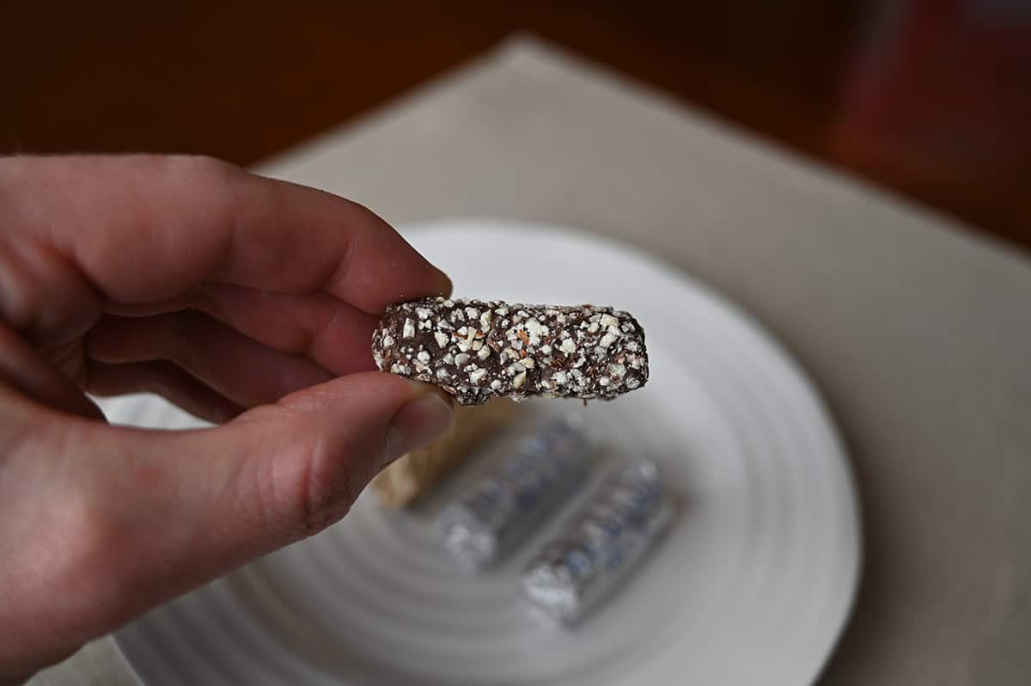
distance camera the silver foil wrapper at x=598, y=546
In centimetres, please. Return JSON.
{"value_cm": 24.3}
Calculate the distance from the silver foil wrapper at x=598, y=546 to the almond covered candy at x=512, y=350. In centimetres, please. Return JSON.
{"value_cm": 5.2}
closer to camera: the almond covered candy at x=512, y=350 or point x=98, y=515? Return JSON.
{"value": "point x=98, y=515"}
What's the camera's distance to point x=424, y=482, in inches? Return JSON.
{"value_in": 10.3}
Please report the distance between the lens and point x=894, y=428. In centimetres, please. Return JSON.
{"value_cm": 27.9}
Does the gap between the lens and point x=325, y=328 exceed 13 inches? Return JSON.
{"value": false}
